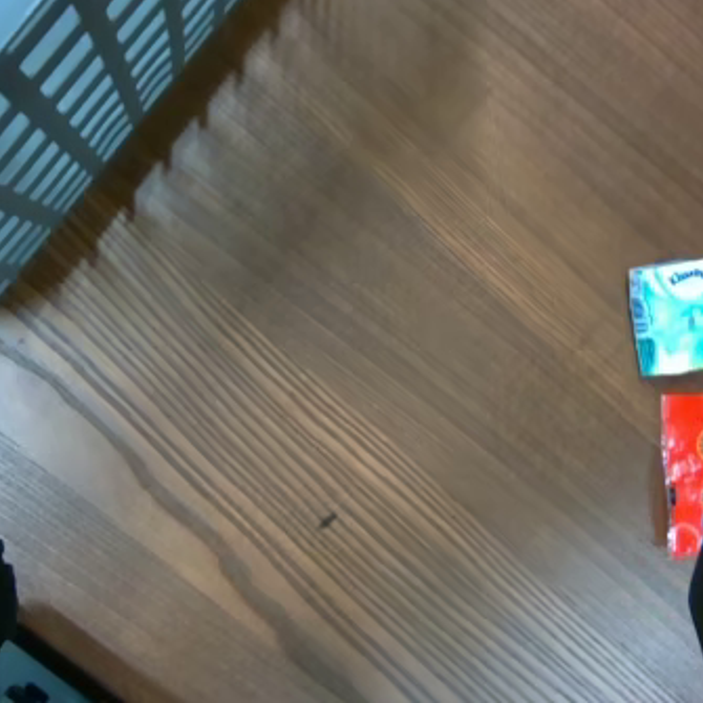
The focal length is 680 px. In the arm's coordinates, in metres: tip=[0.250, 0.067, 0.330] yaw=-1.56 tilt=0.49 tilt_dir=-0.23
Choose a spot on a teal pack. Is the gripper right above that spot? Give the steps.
Teal pack: pixel (676, 286)
Where the gripper would land: (283, 387)
Gap right in the picture: about 0.250 m
Gap up in the picture: about 0.068 m
Picture right, in the arm's axes = (cos(yaw), sin(yaw)) = (cos(-1.56), sin(-1.56)) = (0.011, -1.000)
Picture up, in the arm's axes = (-sin(yaw), cos(yaw)) = (1.000, 0.011)
Move = gap right * picture right + gap up * picture up = 0.250 * (0.011, -1.000) + 0.068 * (1.000, 0.011) = (0.071, -0.249) m
Goal = tip + move = (0.250, 0.067) + (0.071, -0.249) = (0.321, -0.182) m
Distance to move = sqrt(0.071^2 + (-0.249)^2) = 0.259 m
Lined up (within 0.02 m)? 0.259 >= 0.02, so no
